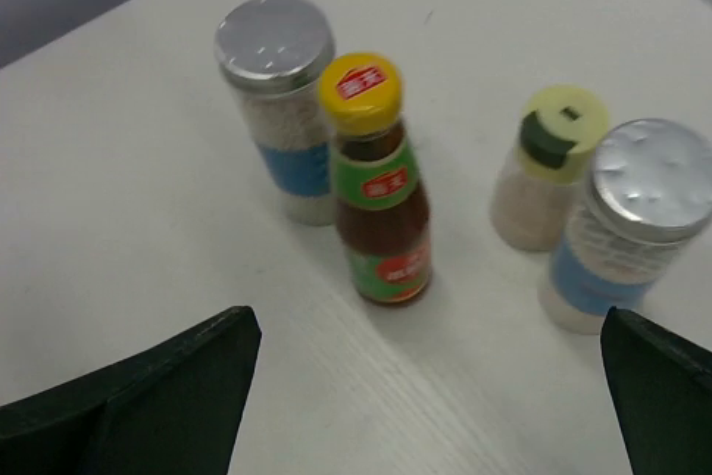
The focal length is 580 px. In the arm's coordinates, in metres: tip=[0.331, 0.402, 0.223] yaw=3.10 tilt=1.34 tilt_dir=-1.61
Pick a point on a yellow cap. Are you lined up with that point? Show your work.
Yellow cap: pixel (361, 86)
Spot straight below the gripper: (430, 443)
Error right in the picture ~ -0.025 m
Error up in the picture ~ 0.100 m
Picture right, in the arm's axes = (cos(yaw), sin(yaw)) = (cos(3.10), sin(3.10)) = (-0.999, 0.042)
Picture up, in the arm's axes = (-sin(yaw), cos(yaw)) = (-0.042, -0.999)
Move = error right * picture right + error up * picture up = -0.025 * (-0.999, 0.042) + 0.100 * (-0.042, -0.999) = (0.021, -0.101) m
New position = tip + move = (0.331, 0.402) + (0.021, -0.101) = (0.352, 0.301) m
Length of the move = sqrt(0.021**2 + (-0.101)**2) = 0.103 m
Lined up (within 0.02 m)? 0.103 >= 0.02, so no
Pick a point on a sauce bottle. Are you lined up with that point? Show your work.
Sauce bottle: pixel (383, 212)
Spot straight below the gripper: (430, 443)
Error right in the picture ~ -0.021 m
Error up in the picture ~ 0.084 m
Picture right, in the arm's axes = (cos(yaw), sin(yaw)) = (cos(3.10), sin(3.10)) = (-0.999, 0.042)
Picture up, in the arm's axes = (-sin(yaw), cos(yaw)) = (-0.042, -0.999)
Move = error right * picture right + error up * picture up = -0.021 * (-0.999, 0.042) + 0.084 * (-0.042, -0.999) = (0.017, -0.085) m
New position = tip + move = (0.331, 0.402) + (0.017, -0.085) = (0.348, 0.317) m
Length of the move = sqrt(0.017**2 + (-0.085)**2) = 0.087 m
Lined up (within 0.02 m)? 0.087 >= 0.02, so no
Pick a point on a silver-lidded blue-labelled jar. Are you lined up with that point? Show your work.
Silver-lidded blue-labelled jar: pixel (275, 46)
Spot straight below the gripper: (430, 443)
Error right in the picture ~ -0.073 m
Error up in the picture ~ 0.159 m
Picture right, in the arm's axes = (cos(yaw), sin(yaw)) = (cos(3.10), sin(3.10)) = (-0.999, 0.042)
Picture up, in the arm's axes = (-sin(yaw), cos(yaw)) = (-0.042, -0.999)
Move = error right * picture right + error up * picture up = -0.073 * (-0.999, 0.042) + 0.159 * (-0.042, -0.999) = (0.066, -0.162) m
New position = tip + move = (0.331, 0.402) + (0.066, -0.162) = (0.397, 0.240) m
Length of the move = sqrt(0.066**2 + (-0.162)**2) = 0.175 m
Lined up (within 0.02 m)? 0.175 >= 0.02, so no
